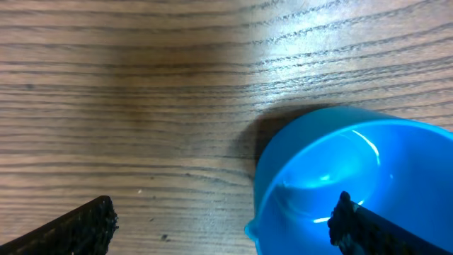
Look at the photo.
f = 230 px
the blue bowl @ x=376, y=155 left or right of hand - Right
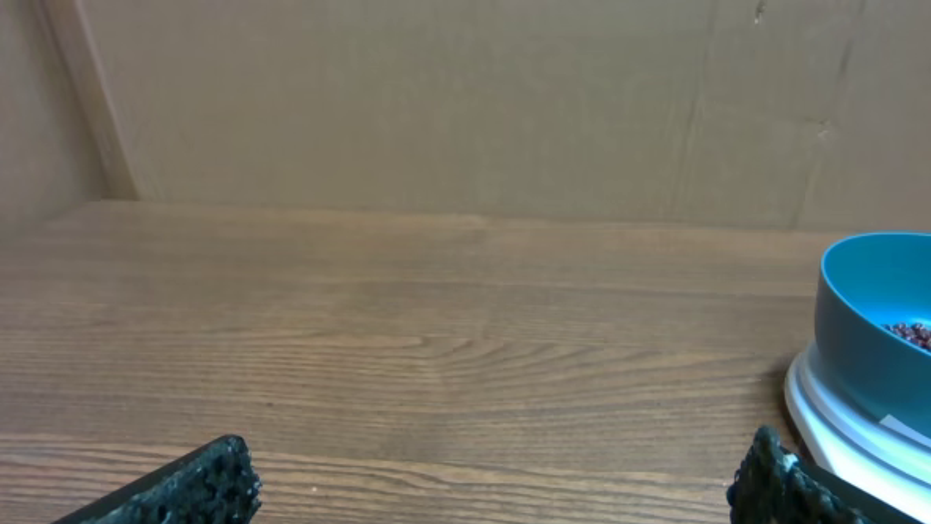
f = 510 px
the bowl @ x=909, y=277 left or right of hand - Right
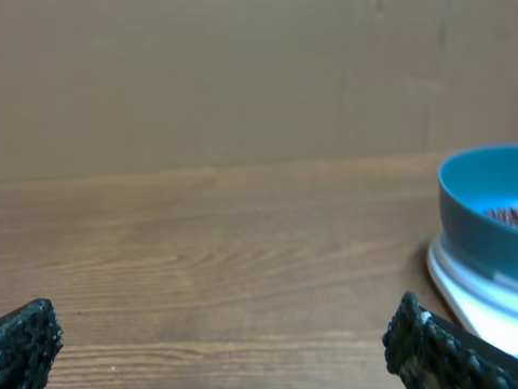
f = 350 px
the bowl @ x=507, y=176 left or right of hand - Right
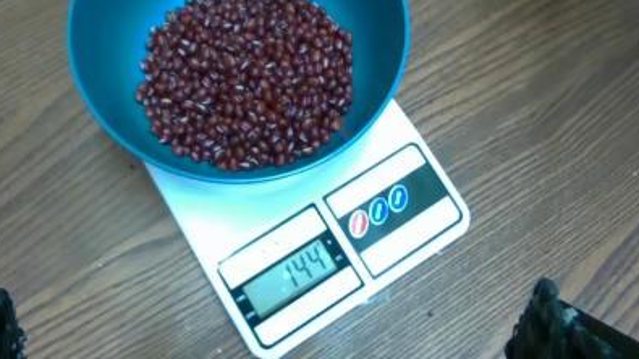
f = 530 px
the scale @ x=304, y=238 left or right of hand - Right
